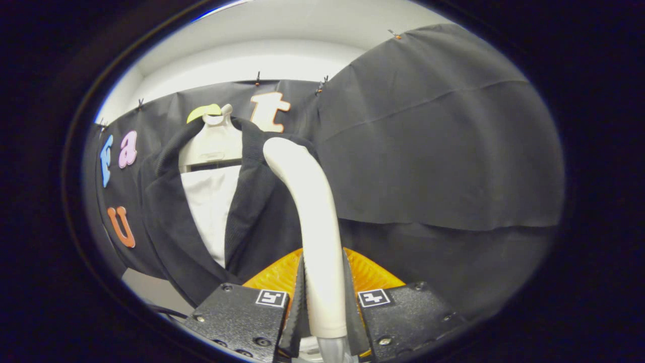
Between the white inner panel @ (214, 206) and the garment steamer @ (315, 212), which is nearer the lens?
the garment steamer
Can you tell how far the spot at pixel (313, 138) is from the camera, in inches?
Looks like 33 in.
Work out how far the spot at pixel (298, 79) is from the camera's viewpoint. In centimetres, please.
Approximately 74 cm.
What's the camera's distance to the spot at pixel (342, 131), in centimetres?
62 cm, roughly.
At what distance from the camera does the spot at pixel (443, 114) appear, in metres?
Its depth is about 0.28 m.
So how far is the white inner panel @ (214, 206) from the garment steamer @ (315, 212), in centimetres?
Straight line: 20 cm.
